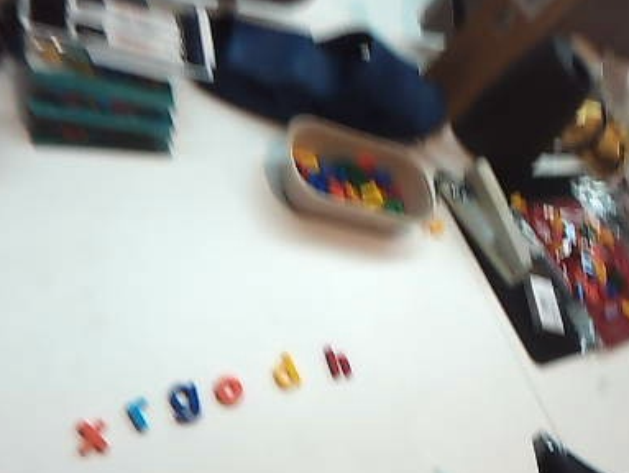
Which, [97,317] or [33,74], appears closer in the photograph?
[97,317]

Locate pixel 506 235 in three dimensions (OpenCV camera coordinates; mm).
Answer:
(234, -1, 894)

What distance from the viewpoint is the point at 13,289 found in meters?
0.596

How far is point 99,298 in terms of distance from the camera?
626 millimetres

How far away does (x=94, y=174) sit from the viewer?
698 millimetres

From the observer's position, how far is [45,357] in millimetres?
575

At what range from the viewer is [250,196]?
2.553 feet

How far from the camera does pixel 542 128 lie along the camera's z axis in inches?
39.44

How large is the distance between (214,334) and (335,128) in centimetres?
29.4

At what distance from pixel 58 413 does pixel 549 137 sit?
738mm

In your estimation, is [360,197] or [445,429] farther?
[360,197]

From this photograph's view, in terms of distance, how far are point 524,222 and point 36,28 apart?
0.627 meters

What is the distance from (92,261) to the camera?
64.4cm

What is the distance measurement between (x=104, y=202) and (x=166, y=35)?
0.182 metres

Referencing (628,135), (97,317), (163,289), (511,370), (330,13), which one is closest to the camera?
(97,317)

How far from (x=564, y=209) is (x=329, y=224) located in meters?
0.427

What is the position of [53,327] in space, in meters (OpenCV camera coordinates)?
(-0.201, 0.071, 0.592)

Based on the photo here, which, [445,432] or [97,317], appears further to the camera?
[445,432]

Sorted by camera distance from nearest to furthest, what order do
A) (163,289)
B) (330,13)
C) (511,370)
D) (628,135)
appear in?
(163,289) < (511,370) < (330,13) < (628,135)

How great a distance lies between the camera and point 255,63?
2.717ft

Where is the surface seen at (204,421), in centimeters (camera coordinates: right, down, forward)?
(-8.9, 15.0, 60.6)

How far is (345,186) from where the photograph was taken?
838 millimetres

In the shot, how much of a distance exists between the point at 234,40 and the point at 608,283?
0.594 meters
